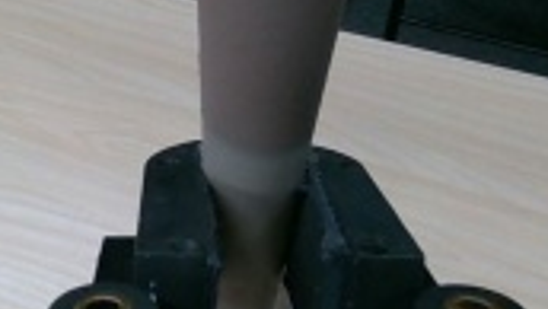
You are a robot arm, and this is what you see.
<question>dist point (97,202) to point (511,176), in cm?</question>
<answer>Around 26.4 cm</answer>
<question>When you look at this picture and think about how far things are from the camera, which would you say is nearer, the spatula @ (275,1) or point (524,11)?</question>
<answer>The spatula @ (275,1)</answer>
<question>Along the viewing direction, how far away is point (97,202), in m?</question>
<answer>Around 0.435 m</answer>
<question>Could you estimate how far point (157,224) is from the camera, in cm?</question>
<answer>Around 8.0 cm</answer>
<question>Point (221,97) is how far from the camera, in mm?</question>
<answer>Around 77 mm</answer>
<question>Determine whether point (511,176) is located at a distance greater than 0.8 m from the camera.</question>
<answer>No</answer>
